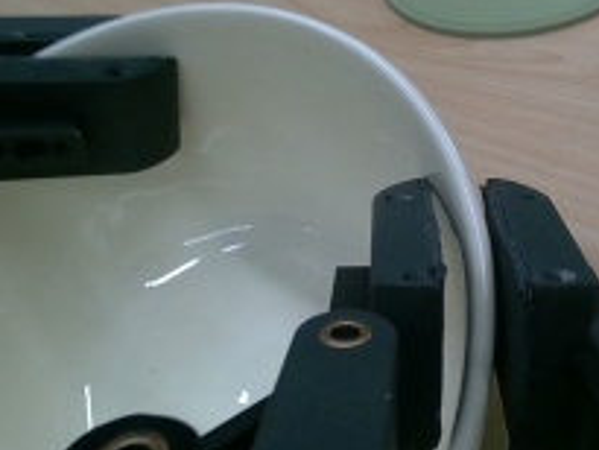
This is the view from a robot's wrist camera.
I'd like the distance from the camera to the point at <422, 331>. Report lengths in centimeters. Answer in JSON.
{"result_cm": 7.3}
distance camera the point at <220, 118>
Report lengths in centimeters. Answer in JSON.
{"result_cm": 15.1}
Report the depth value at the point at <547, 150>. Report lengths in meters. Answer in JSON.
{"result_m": 0.260}
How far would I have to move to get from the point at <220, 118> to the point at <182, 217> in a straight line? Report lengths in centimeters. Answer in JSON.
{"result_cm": 3.2}
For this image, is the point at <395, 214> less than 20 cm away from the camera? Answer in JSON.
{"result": true}
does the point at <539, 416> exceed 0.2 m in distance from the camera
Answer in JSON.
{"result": false}
